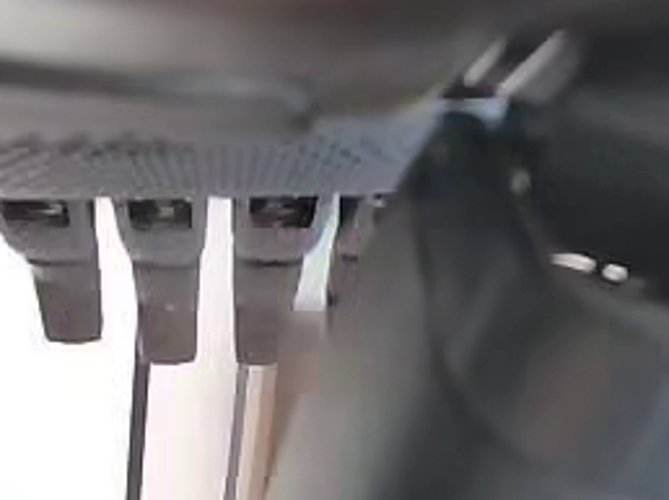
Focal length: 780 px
Of the two, the surface at (x=392, y=351) and the surface at (x=356, y=156), the farther is the surface at (x=356, y=156).
The surface at (x=195, y=107) and the surface at (x=156, y=273) differ in depth, and the closer of them is the surface at (x=195, y=107).
Depth-wise, of the surface at (x=182, y=167) and the surface at (x=242, y=107), the nearer is the surface at (x=242, y=107).
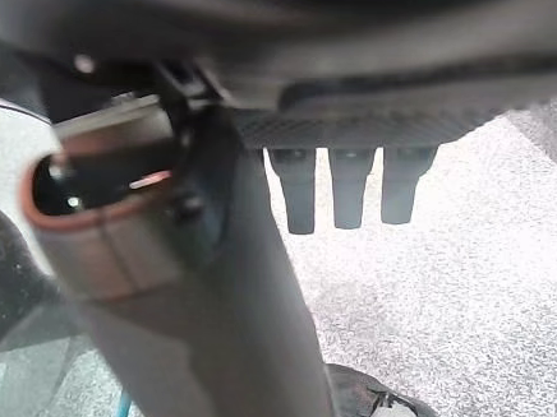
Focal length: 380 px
The surface at (x=225, y=381) and the surface at (x=547, y=329) differ in depth, and the closer of them is the surface at (x=225, y=381).
Depth-wise, of the surface at (x=369, y=334) and the surface at (x=252, y=344), the nearer is the surface at (x=252, y=344).
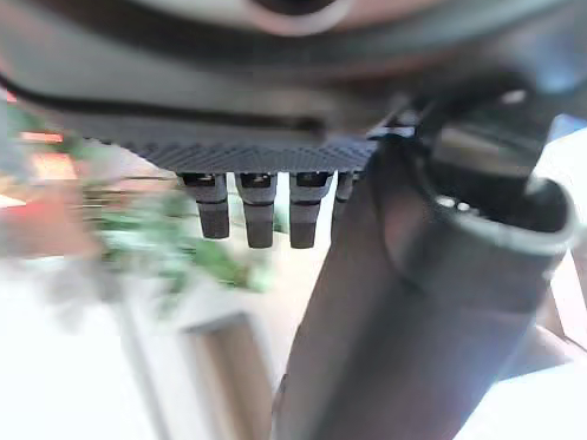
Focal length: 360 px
The surface at (x=512, y=56) and the surface at (x=339, y=183) differ in depth, and the closer of them is the surface at (x=512, y=56).
